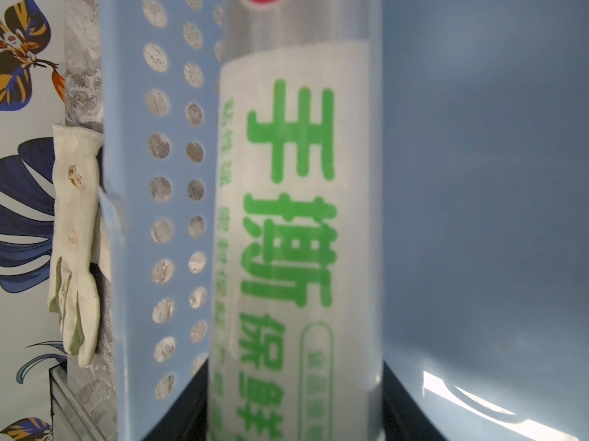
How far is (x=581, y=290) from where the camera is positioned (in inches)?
3.23

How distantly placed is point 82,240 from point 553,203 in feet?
1.21

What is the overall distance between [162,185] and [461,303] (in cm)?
12.6

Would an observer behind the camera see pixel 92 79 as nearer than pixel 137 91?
No

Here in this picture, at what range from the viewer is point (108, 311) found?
27.2 cm

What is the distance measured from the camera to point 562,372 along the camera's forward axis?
8.6 cm

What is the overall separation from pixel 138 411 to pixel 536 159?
0.17 meters

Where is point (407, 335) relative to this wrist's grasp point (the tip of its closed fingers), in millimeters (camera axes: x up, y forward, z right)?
(1, 15, 49)

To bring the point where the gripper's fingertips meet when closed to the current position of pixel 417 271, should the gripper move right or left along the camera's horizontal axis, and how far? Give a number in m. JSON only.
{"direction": "right", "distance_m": 0.052}

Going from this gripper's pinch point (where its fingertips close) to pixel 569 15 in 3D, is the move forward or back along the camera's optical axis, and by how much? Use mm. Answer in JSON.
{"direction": "back", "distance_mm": 17}

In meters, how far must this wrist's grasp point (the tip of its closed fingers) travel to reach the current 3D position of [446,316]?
0.06

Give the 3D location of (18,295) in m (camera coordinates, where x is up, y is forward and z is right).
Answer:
(-0.095, 0.340, -0.376)

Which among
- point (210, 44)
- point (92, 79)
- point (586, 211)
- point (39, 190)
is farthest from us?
point (39, 190)

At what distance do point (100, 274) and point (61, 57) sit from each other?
0.29 meters

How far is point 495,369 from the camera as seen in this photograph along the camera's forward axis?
96 mm

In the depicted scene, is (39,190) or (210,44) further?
(39,190)

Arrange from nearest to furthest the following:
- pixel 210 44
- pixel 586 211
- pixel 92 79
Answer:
pixel 586 211 → pixel 210 44 → pixel 92 79

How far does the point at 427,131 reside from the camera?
0.10 m

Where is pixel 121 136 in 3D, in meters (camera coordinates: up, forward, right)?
(0.027, 0.086, -0.060)

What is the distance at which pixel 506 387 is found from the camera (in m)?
0.09

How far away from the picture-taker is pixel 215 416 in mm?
62

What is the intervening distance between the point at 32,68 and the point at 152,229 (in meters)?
0.41

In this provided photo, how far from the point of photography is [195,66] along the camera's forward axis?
4.01 inches

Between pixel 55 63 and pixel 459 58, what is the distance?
1.577 ft

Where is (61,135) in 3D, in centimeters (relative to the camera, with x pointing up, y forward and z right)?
(9.5, 29.5, -27.8)

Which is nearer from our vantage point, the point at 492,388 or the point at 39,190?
the point at 492,388

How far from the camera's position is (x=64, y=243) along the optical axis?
307 millimetres
